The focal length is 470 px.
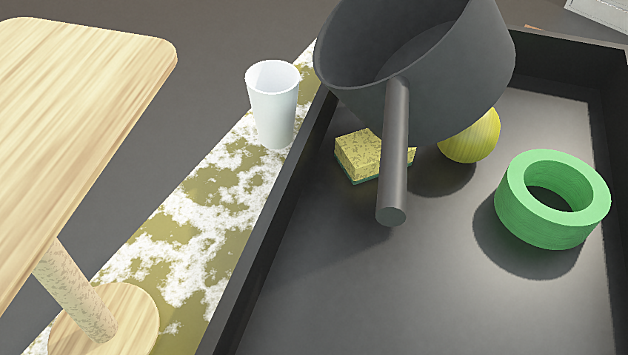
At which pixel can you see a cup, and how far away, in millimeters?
(273,105), 560 millimeters

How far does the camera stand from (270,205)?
1.554 feet

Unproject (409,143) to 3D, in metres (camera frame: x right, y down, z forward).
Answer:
(0.110, -0.038, 0.537)

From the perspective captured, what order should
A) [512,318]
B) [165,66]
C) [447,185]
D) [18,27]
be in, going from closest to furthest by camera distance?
[165,66], [18,27], [512,318], [447,185]

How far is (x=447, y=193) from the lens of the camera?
1.908 feet

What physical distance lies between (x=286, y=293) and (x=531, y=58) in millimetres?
521

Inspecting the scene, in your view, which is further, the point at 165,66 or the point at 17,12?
the point at 17,12

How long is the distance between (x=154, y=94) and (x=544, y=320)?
0.428 meters

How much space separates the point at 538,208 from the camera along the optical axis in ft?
1.672

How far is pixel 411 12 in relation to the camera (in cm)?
61.0

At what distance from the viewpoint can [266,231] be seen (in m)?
0.453

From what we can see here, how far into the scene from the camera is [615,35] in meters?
2.009

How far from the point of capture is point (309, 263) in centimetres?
51.3

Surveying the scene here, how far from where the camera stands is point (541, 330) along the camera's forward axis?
470 mm

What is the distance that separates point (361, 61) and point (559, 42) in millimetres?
303

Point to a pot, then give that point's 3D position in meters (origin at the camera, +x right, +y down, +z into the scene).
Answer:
(431,81), at (0.113, -0.093, 0.454)

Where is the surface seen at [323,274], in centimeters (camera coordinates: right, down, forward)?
(1.0, 10.4, 50.6)

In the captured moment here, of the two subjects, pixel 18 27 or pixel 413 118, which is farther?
pixel 413 118

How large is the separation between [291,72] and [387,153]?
25.7 cm
